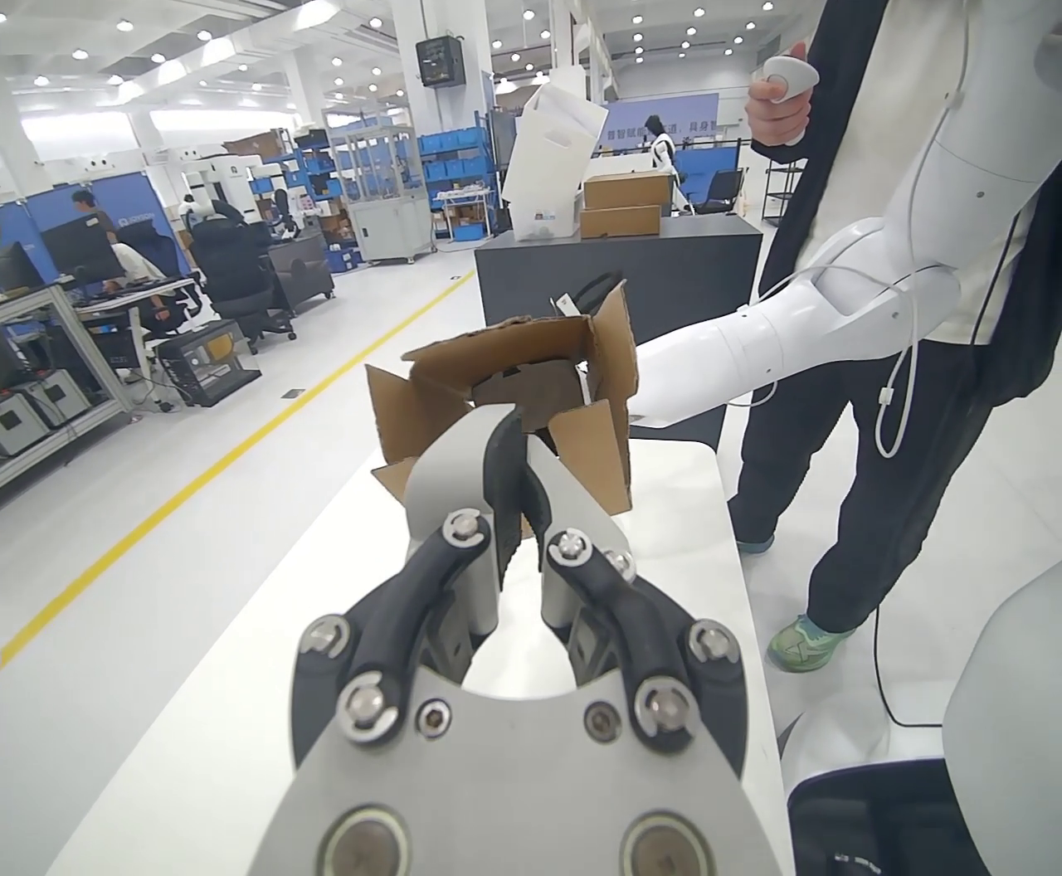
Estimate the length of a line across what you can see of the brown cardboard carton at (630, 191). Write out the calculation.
Actual size ≈ 21.8 cm
Endpoints: (583, 191), (670, 191)
Apparent size = 670 − 583 = 87 px
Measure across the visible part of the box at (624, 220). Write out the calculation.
Actual size ≈ 20.9 cm
Endpoints: (580, 223), (661, 219)
Apparent size = √((661 − 580)² + (223 − 219)²) = 81 px
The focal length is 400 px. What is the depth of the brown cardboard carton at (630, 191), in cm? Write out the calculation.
Distance = focal length × actual size ÷ apparent size = 400 × 21.8 ÷ 87 = 100.2 cm
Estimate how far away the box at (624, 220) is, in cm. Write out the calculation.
Distance = focal length × actual size ÷ apparent size = 400 × 20.9 ÷ 81 = 103.2 cm
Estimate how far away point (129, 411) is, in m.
2.42
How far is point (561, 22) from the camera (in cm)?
520.5
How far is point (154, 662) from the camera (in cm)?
111.4
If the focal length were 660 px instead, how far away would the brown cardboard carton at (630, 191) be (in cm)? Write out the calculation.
Distance = focal length × actual size ÷ apparent size = 660 × 21.8 ÷ 87 = 165.4 cm
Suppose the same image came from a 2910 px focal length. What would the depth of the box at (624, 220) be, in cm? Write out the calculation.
Distance = focal length × actual size ÷ apparent size = 2910 × 20.9 ÷ 81 = 750.9 cm
